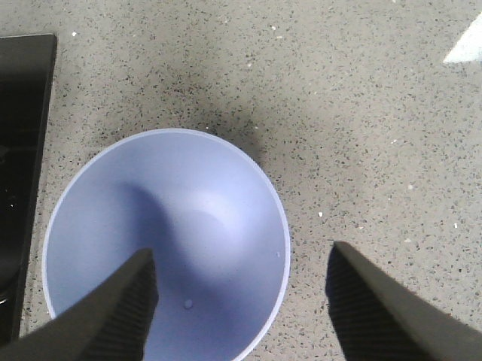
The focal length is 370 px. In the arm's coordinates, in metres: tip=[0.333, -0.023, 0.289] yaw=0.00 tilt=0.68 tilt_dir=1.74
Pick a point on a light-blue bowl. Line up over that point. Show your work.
Light-blue bowl: pixel (179, 193)
Going straight down, the gripper lands at: (271, 279)
Offset right in the image ≈ -0.073 m
Offset up in the image ≈ 0.069 m
Image right, in the arm's axes = (cos(yaw), sin(yaw)) = (cos(0.00), sin(0.00)) = (1.000, 0.000)
Image up, in the arm's axes = (-sin(yaw), cos(yaw)) = (0.000, 1.000)
Move = offset right × image right + offset up × image up = -0.073 × (1.000, 0.000) + 0.069 × (0.000, 1.000) = (-0.073, 0.069) m
Target = tip + move = (0.333, -0.023) + (-0.073, 0.069) = (0.260, 0.046) m
Length of the move = √((-0.073)² + 0.069²) = 0.100 m
Lined up before moving (within 0.02 m)? 0.100 ≥ 0.02, so no
